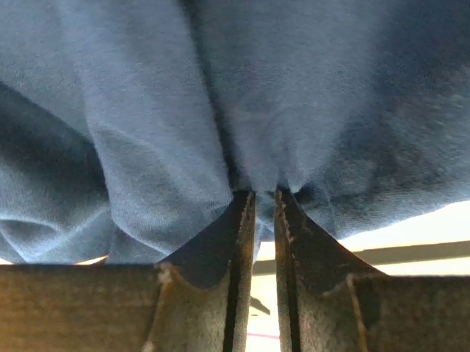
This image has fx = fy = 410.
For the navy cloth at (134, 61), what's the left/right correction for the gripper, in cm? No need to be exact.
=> Left: 3 centimeters.
